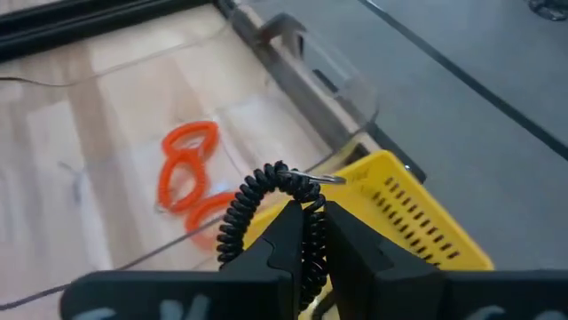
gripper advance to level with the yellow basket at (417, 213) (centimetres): 10
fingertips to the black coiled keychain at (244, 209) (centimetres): 3
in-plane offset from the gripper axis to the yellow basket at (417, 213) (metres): 0.09 to the right; 0.06 down
